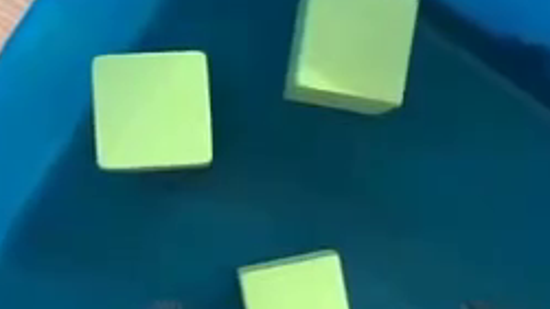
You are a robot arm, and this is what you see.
Were the small yellow-green cube near column 152, row 126 exchanged with an item placed at the very middle of the picture, in which direction, right or left, would the small yellow-green cube near column 152, row 126 be carried?
right

For an observer opposite the camera and looking at it, does the small yellow-green cube near column 152, row 126 appear to the left of the yellow-green block near column 294, row 288?
no

